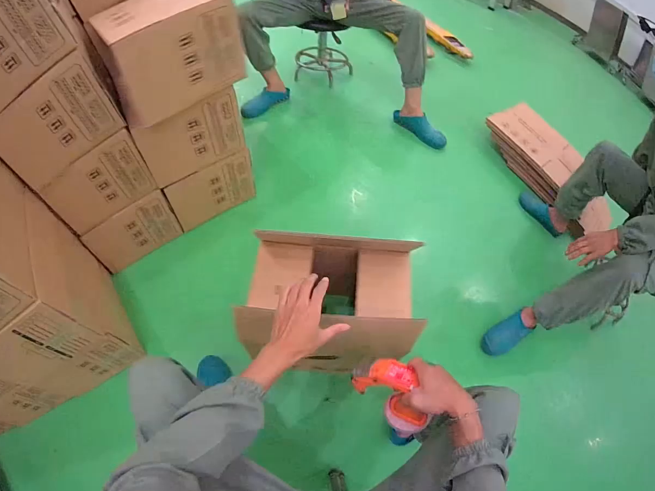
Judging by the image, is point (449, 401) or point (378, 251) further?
point (378, 251)

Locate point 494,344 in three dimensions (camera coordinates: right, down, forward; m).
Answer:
(0.564, 0.334, 0.985)

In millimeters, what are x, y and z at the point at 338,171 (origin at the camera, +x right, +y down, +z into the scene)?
(52, -323, 1440)

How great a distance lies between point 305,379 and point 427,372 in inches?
19.95

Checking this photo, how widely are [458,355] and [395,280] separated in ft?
1.51

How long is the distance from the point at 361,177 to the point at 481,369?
3.009 ft

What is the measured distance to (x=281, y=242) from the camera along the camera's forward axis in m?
0.79

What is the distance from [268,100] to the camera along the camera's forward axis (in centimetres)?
155.0

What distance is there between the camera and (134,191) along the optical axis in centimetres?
86.4

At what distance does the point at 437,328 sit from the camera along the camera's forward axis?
105.1 centimetres

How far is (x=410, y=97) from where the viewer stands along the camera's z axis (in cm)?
148.1

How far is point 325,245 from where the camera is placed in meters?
0.79

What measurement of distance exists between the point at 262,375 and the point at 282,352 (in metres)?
0.05

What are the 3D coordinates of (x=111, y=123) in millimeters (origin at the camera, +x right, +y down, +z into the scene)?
(-526, -301, 658)

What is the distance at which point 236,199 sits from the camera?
1.21 meters

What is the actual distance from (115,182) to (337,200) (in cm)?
83.2

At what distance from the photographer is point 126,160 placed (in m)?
0.78

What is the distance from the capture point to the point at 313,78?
1758 mm

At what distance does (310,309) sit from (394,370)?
0.18 meters
